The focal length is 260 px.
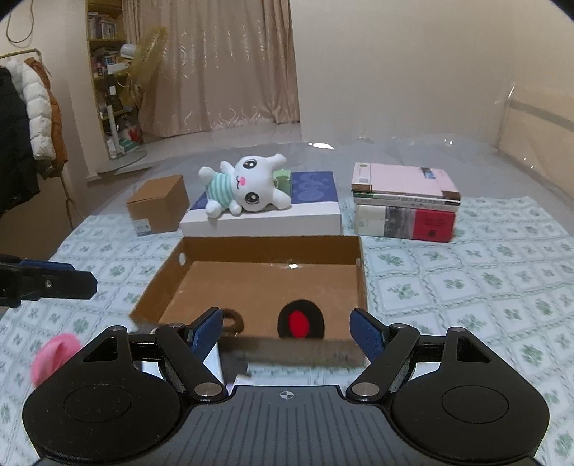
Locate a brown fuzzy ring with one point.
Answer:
(233, 321)

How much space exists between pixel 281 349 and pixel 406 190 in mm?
400

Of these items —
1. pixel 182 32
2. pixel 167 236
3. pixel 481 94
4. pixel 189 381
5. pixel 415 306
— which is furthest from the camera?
pixel 182 32

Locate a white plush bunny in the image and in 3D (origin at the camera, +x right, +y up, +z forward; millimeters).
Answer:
(248, 186), at (-76, 127, 541)

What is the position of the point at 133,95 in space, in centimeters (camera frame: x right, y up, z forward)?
(-129.1, 130.4, 175.4)

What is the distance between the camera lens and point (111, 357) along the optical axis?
0.233 feet

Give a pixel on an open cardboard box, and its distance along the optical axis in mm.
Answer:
[269,247], 493 mm

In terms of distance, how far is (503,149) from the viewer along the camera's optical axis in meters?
1.129

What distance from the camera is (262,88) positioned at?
1815mm

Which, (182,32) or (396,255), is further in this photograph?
(182,32)

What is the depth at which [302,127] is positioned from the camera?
1284 mm

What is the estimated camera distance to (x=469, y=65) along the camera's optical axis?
945 millimetres

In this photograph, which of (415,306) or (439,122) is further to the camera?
(439,122)

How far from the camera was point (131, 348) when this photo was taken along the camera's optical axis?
0.251 ft

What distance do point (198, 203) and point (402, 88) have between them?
117.1 cm

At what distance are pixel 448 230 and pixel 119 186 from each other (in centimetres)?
179.1

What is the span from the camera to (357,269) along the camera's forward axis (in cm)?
45.4

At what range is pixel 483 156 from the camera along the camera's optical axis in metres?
1.041

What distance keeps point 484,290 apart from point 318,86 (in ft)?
3.876

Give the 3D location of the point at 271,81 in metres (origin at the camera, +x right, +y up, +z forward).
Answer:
(-0.105, 1.249, 1.732)
